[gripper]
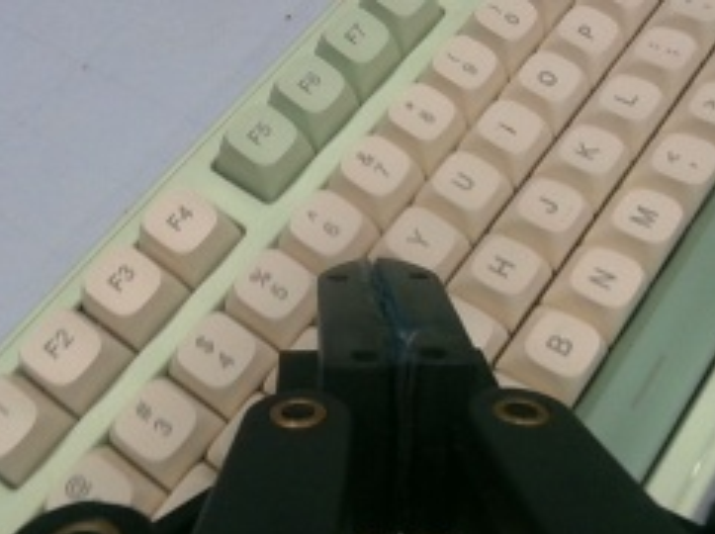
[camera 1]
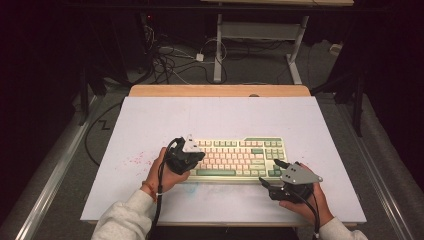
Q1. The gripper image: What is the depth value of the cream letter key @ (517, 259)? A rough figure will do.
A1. about 14 cm

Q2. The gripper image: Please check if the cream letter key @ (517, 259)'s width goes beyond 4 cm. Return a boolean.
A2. false

